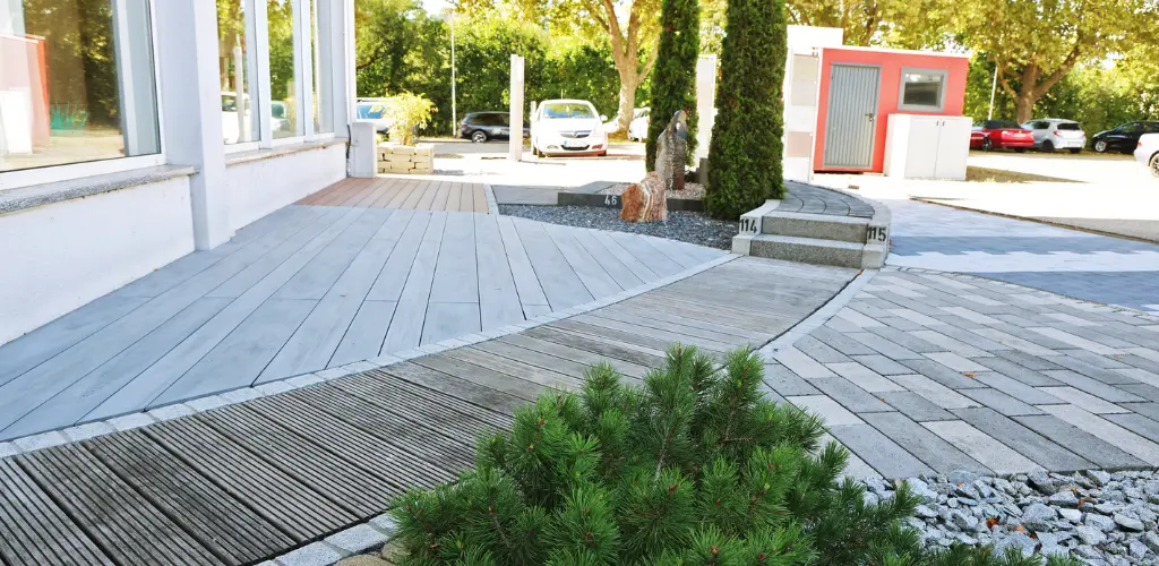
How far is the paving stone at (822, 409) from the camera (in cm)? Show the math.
Edge pixels: (787, 398), (864, 423)
True size ~ 34.7 cm
Size in the image = sqrt((864 - 787)**2 + (423 - 398)**2) = 81 px
Focal length ~ 760 px
Distance = focal length * true size / size in the image = 760 * 34.7 / 81 = 325.6 cm
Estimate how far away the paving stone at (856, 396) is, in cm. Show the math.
Edge pixels: (811, 381), (891, 410)
True size ~ 38.6 cm
Size in the image = sqrt((891 - 811)**2 + (410 - 381)**2) = 85 px
Distance = focal length * true size / size in the image = 760 * 38.6 / 85 = 345.1 cm
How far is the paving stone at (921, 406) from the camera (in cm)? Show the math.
Edge pixels: (878, 395), (954, 416)
True size ~ 34.4 cm
Size in the image = sqrt((954 - 878)**2 + (416 - 395)**2) = 79 px
Distance = focal length * true size / size in the image = 760 * 34.4 / 79 = 330.9 cm
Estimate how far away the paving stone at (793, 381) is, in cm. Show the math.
Edge pixels: (766, 364), (812, 394)
True size ~ 25.9 cm
Size in the image = sqrt((812 - 766)**2 + (394 - 364)**2) = 55 px
Distance = focal length * true size / size in the image = 760 * 25.9 / 55 = 357.9 cm
